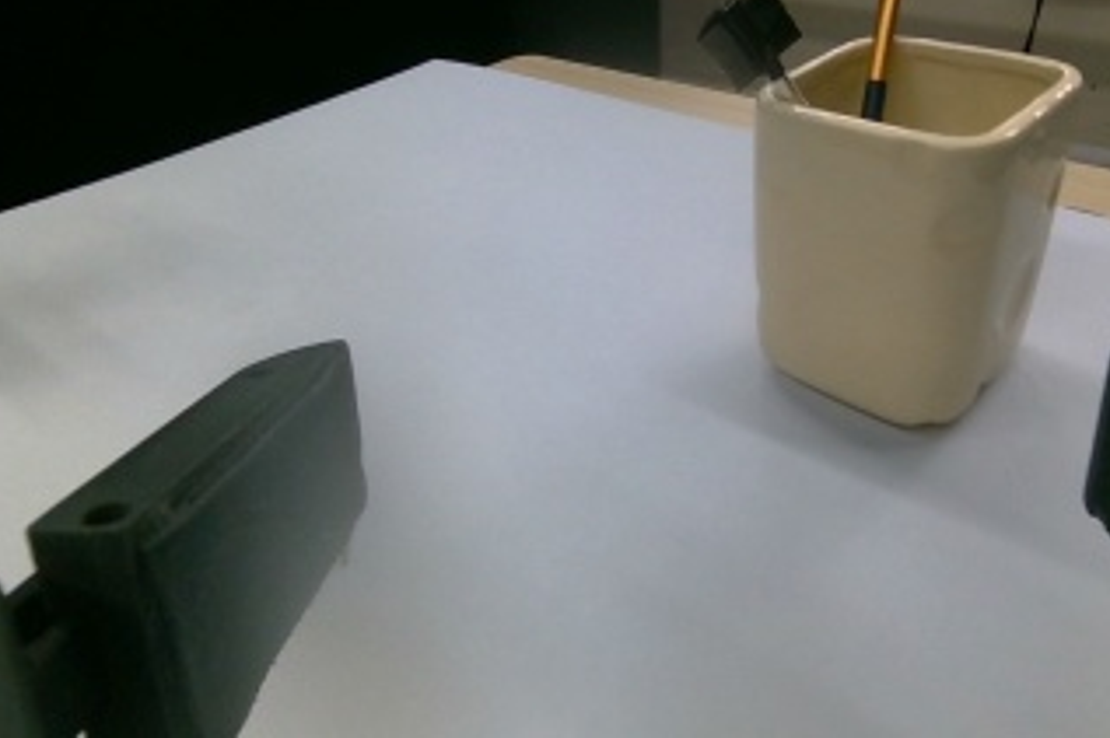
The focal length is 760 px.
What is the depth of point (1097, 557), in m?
0.22
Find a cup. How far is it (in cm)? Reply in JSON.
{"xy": [905, 201], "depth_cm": 21.4}
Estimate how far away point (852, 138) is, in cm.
21.5
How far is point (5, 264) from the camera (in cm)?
43.0
